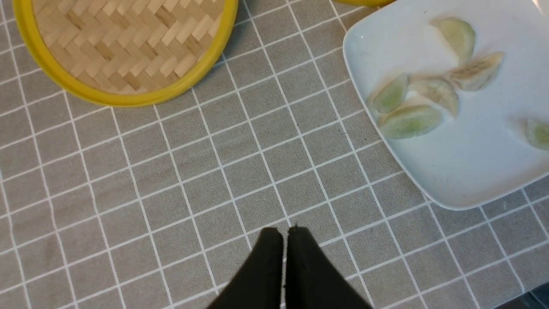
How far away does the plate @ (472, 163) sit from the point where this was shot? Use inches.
15.9
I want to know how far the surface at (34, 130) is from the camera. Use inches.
17.7
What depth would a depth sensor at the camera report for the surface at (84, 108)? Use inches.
17.8
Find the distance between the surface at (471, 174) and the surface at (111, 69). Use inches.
16.2
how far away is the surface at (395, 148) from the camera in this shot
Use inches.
16.1
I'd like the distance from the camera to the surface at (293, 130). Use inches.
16.9
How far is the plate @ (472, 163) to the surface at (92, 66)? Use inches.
17.1
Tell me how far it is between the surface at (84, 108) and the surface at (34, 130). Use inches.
2.5
